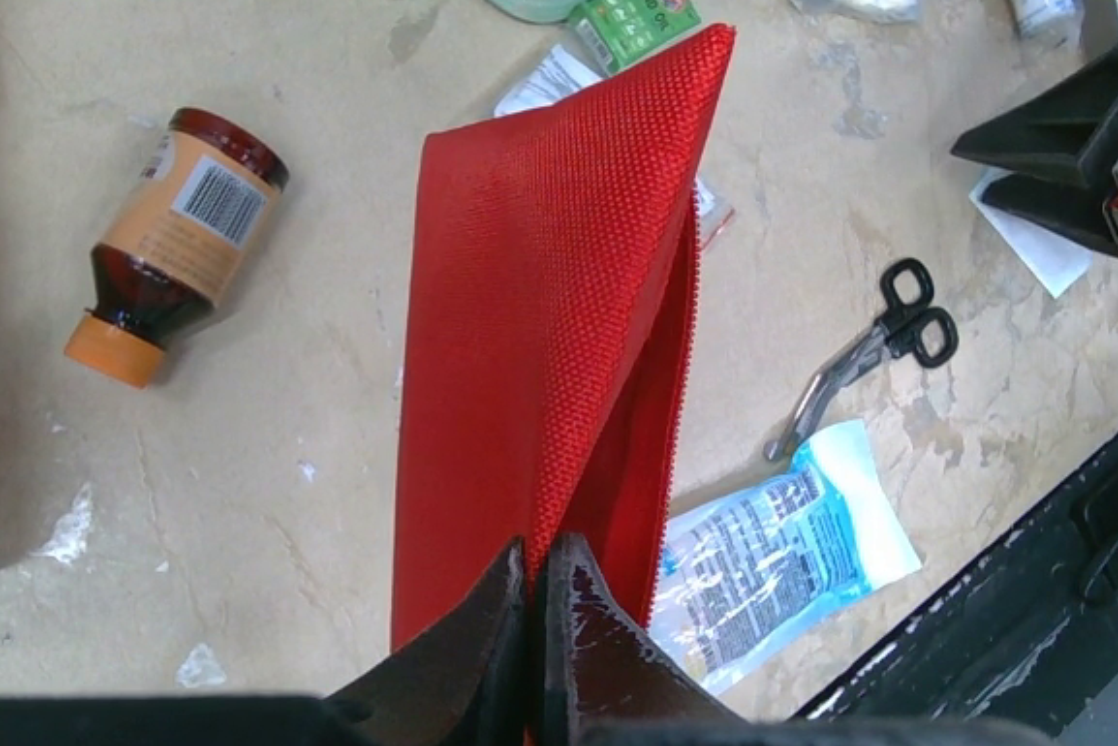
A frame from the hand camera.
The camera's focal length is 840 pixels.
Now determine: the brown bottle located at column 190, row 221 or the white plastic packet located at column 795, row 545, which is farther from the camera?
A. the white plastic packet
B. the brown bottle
A
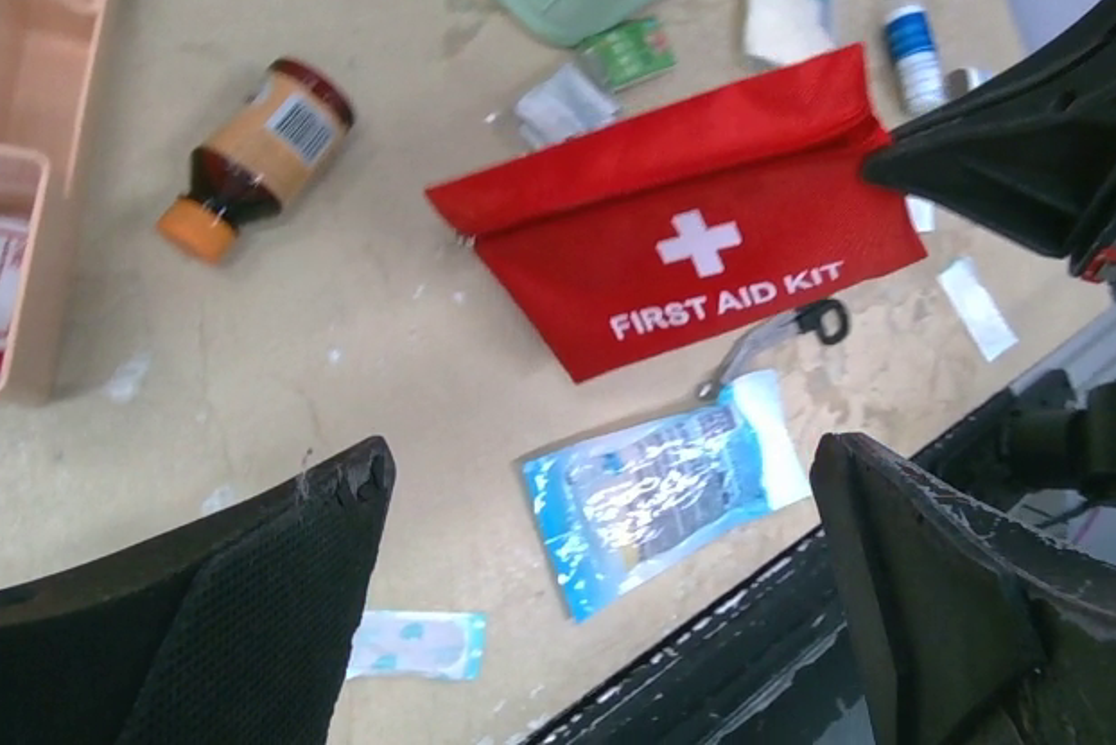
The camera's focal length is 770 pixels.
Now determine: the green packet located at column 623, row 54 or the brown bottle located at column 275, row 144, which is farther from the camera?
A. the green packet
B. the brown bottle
A
